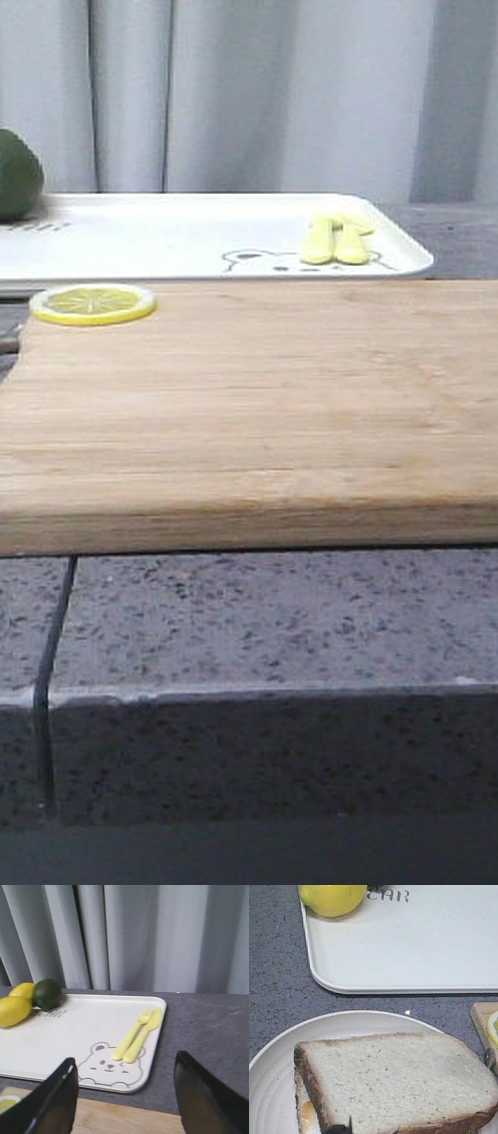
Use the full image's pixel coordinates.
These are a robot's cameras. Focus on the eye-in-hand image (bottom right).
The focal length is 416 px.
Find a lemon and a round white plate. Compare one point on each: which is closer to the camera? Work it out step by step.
Lemon: at (333, 887), depth ≈ 44.9 cm
Round white plate: at (263, 1121), depth ≈ 29.8 cm
Compare the depths: 29.8 < 44.9
Closer: round white plate
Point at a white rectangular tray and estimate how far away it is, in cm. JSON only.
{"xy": [441, 943], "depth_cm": 51.1}
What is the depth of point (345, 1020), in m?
0.36
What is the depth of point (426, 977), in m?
0.46
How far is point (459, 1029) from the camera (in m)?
0.42
